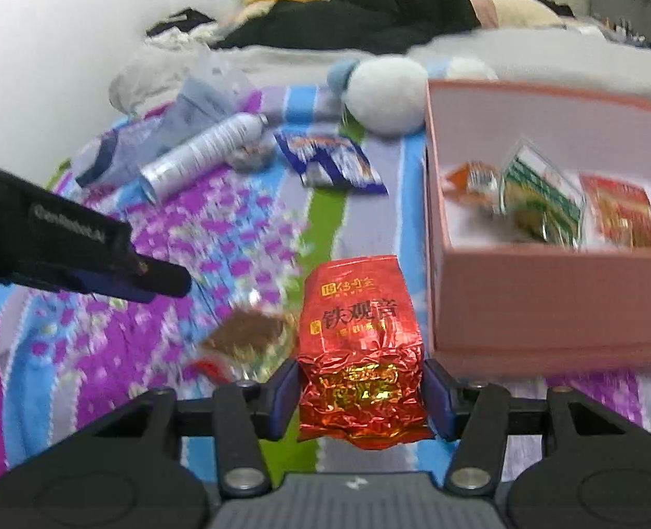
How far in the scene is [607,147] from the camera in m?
0.385

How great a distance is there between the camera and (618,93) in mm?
540

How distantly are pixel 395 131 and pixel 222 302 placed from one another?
0.351m

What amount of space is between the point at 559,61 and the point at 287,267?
68.4cm

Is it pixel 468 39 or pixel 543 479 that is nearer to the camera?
pixel 543 479

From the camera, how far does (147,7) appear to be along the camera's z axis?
155.1 cm

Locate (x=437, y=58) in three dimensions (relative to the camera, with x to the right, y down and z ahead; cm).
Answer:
(21.6, -41.4, 66.9)

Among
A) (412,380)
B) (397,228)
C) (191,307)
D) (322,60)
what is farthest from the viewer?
(322,60)

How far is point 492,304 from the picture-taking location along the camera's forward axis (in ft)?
0.656

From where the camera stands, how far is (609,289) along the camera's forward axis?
6.86 inches

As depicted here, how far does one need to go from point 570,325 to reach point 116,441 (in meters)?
0.233

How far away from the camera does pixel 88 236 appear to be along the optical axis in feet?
0.417

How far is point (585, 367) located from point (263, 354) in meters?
0.241

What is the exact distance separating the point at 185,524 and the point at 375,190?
42.6 cm

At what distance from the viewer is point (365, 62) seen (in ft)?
1.744

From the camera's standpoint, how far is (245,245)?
41.3cm

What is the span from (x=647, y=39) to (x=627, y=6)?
0.218m

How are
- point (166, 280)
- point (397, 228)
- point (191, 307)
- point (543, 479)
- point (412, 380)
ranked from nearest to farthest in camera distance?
1. point (543, 479)
2. point (412, 380)
3. point (166, 280)
4. point (191, 307)
5. point (397, 228)

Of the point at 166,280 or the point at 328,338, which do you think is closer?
the point at 328,338

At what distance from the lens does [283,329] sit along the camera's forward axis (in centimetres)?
30.7

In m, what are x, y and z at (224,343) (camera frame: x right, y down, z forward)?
(-0.082, 0.063, 0.298)

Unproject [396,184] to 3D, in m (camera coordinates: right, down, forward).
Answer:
(0.083, -0.096, 0.447)
